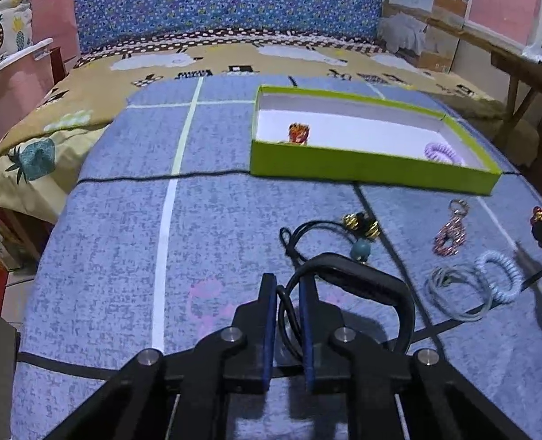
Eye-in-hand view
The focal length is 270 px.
Point 427,98 is more remote from the camera than point 209,433 by 42 cm.
Along the camera's viewing axis, point 114,47 is 95 cm out.
Point 436,47 sits 99 cm from the camera.
From the camera, point 85,132 is more distant than point 510,163 by 12 cm.
